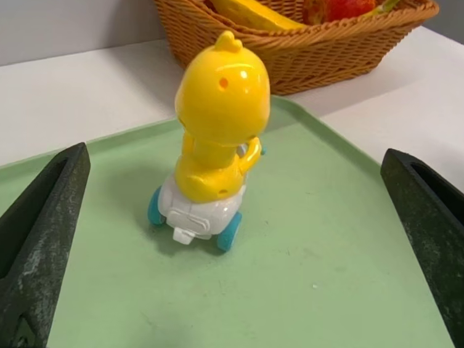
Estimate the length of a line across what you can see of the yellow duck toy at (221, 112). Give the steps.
True size ≈ 11.6 cm
Opposite edges: (190, 242), (239, 40)
Size in pixels = sqrt((239 - 190)^2 + (242 - 40)^2) = 208 px
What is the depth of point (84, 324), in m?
0.20
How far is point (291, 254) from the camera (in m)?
0.26
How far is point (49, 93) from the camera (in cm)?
36.4
